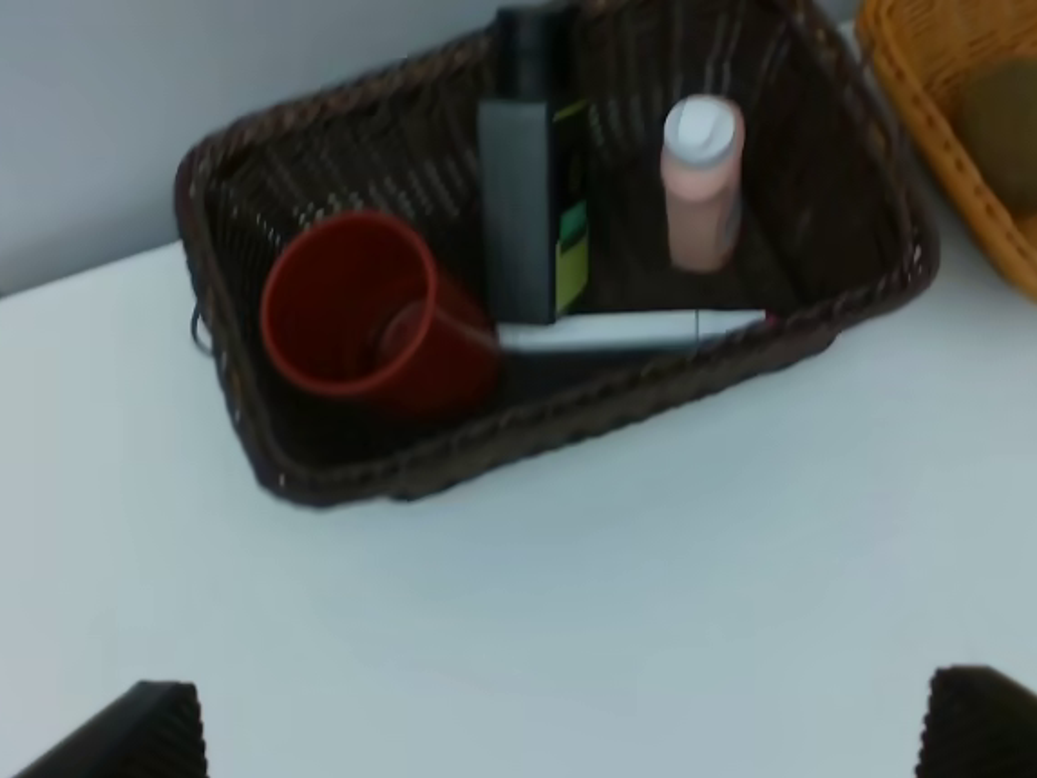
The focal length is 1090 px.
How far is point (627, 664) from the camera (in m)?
0.49
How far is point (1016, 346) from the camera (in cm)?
51.9
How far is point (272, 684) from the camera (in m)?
0.51
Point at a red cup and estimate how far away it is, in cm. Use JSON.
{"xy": [370, 326], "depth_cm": 52.5}
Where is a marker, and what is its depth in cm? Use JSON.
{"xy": [632, 330], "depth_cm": 52.0}
